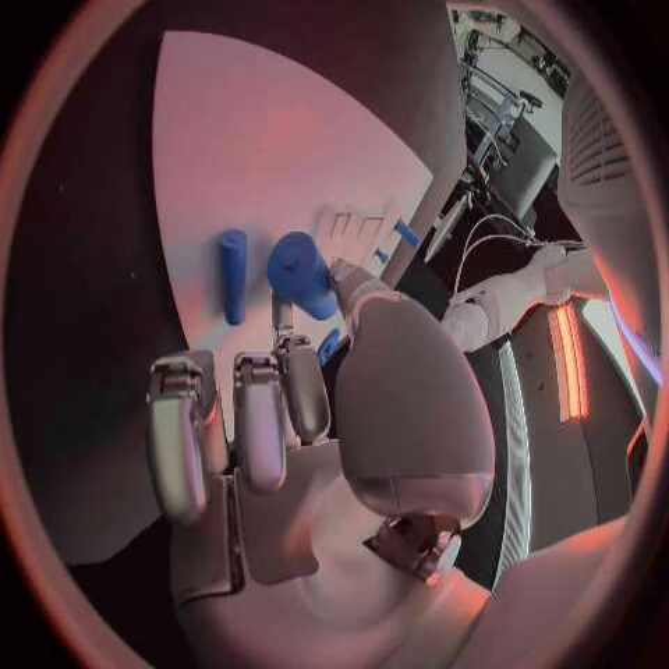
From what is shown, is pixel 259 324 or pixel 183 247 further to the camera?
pixel 259 324

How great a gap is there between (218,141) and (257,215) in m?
0.040

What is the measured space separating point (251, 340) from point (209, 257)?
8.7 centimetres

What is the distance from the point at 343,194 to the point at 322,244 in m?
0.038

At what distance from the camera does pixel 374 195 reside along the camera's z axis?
0.163 metres

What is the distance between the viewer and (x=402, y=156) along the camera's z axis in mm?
149

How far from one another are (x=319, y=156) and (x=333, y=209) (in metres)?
0.044

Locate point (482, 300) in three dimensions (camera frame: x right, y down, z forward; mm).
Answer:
(327, -56, 316)

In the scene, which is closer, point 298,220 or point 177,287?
point 177,287

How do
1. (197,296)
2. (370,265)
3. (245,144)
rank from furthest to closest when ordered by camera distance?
(370,265) → (197,296) → (245,144)

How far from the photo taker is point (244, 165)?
67 millimetres

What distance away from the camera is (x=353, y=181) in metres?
0.128

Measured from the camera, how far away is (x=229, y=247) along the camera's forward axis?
77mm

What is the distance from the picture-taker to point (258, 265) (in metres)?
0.115

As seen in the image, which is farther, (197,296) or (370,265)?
(370,265)

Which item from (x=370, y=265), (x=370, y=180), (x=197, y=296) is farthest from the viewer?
(x=370, y=265)

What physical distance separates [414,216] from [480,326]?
0.218 meters

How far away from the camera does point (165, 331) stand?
87 millimetres

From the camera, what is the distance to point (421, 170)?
7.98 inches

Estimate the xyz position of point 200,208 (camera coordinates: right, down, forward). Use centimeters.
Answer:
(-5.7, -4.5, 6.4)

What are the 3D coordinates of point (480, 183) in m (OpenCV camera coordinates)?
(0.620, -0.495, 0.523)

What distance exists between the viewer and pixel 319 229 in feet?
0.452

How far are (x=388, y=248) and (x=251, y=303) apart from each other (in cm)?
25.4
